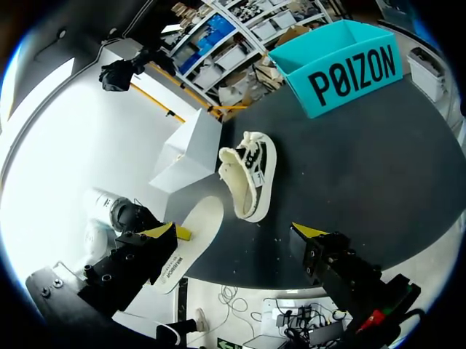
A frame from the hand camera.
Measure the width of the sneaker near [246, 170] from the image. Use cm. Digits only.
13.4
